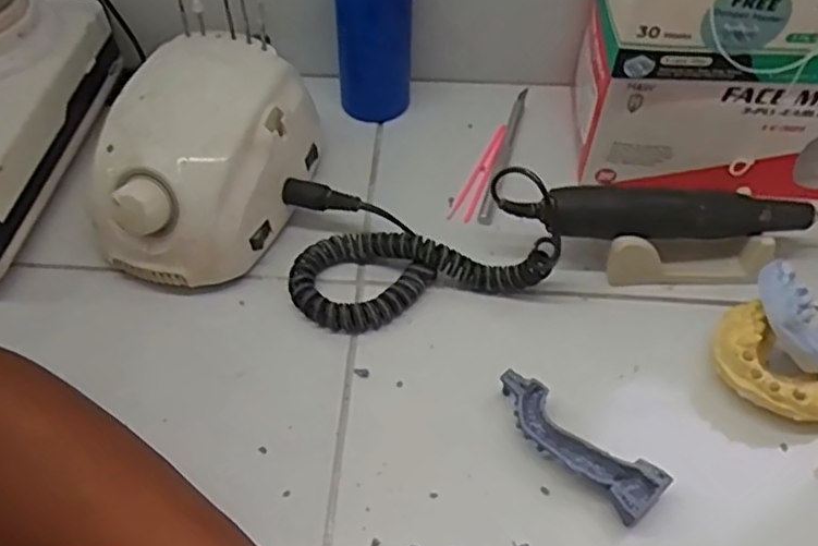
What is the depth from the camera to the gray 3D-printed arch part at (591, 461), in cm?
33.9
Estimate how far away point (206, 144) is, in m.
0.370
